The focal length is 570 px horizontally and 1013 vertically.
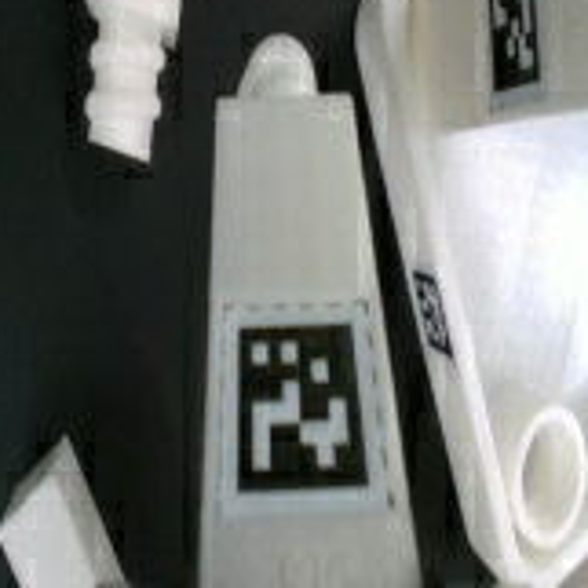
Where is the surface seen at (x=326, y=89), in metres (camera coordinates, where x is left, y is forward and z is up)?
(-0.013, 0.229, 0.045)

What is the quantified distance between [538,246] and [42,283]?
0.202m

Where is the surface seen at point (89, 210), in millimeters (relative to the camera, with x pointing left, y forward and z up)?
(75, 211, 17)

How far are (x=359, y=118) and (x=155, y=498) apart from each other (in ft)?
0.385

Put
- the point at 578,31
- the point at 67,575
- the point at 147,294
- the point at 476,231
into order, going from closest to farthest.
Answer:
the point at 578,31 → the point at 67,575 → the point at 147,294 → the point at 476,231

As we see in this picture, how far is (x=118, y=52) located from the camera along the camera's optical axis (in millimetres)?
188

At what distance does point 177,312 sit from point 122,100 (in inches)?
2.04

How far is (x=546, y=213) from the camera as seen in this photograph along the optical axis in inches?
9.92

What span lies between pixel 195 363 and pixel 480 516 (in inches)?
4.72

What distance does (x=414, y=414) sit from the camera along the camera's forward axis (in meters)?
0.247

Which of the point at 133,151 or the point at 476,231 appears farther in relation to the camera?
the point at 476,231

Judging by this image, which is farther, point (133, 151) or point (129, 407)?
point (129, 407)

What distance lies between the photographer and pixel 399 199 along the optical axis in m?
0.224

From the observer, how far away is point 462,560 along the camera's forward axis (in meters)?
0.258

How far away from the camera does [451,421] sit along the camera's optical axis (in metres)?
0.235

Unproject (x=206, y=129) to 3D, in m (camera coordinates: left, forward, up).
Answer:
(0.033, 0.219, 0.035)

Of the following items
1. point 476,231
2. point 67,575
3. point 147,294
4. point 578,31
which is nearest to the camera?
point 578,31

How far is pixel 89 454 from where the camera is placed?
0.714 feet

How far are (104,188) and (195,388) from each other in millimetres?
55

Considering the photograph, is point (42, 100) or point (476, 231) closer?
point (42, 100)

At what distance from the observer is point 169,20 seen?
188 mm

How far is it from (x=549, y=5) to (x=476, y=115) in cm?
3.8

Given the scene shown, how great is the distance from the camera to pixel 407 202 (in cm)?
21.9
